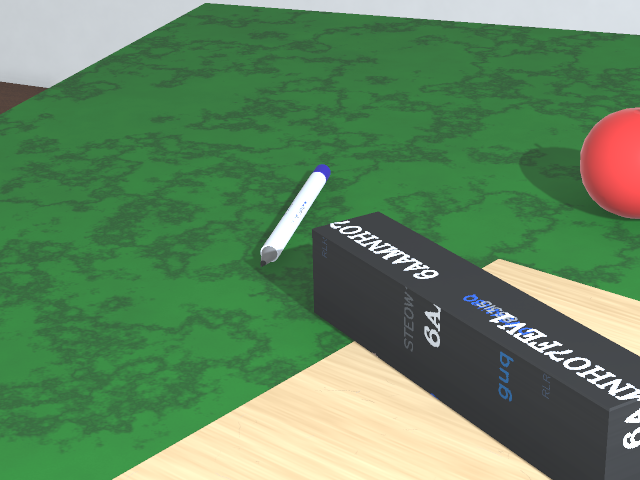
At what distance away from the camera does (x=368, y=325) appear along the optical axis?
0.664m

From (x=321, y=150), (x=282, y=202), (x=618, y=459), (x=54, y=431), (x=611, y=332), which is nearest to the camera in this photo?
(x=618, y=459)

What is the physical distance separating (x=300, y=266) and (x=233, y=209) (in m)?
0.095

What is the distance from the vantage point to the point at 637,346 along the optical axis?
0.669 m

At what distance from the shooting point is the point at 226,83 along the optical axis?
3.551ft

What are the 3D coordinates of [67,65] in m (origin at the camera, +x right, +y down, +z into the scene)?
(-0.648, -0.448, 3.583)

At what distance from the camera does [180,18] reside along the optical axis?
1.271 metres

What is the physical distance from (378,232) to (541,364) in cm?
15.0

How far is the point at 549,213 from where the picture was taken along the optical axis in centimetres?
82.7

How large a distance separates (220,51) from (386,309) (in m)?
0.566

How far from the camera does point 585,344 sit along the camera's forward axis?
57.1cm

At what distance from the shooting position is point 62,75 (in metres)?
3.602

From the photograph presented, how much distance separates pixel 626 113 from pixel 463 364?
0.864 ft

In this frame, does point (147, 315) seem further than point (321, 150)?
No

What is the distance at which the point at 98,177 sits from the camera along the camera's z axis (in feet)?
2.947

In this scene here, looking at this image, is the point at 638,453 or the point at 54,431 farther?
the point at 54,431

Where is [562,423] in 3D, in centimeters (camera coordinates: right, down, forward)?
(9.5, 7.2, 55.0)
